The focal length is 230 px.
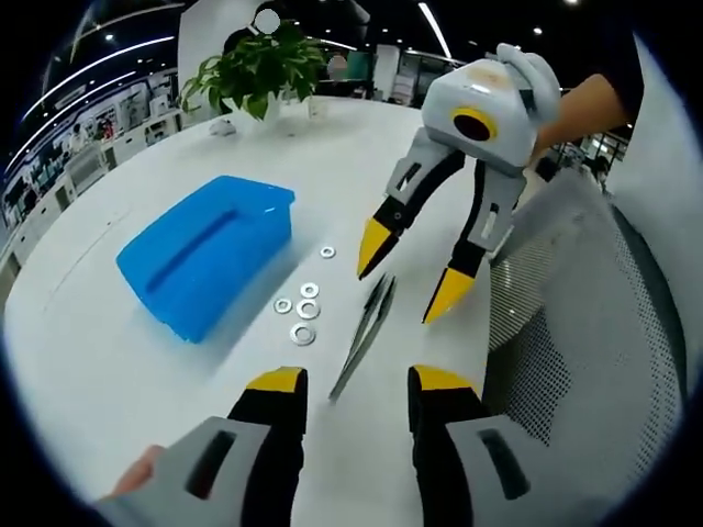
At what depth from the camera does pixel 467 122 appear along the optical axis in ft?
0.32

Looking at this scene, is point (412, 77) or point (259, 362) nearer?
point (259, 362)

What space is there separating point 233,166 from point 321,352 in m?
0.41

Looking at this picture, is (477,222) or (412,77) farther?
(412,77)

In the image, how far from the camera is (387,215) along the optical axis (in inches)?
6.65

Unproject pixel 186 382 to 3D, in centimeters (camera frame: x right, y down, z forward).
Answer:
(-12.9, 9.0, 12.3)

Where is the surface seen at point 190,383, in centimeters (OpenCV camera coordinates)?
(-12.5, 9.0, 12.4)

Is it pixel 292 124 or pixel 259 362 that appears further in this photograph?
pixel 292 124

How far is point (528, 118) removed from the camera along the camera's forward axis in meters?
0.08

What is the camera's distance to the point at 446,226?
29.3 cm

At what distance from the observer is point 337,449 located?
0.11 metres

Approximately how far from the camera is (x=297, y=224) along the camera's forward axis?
26.4cm

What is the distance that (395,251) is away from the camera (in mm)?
247

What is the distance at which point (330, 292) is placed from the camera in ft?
0.66

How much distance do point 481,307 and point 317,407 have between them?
0.568 feet

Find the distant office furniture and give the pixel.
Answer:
[67, 142]

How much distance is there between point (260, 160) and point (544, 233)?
19.24 inches

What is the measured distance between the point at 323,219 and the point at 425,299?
0.15m
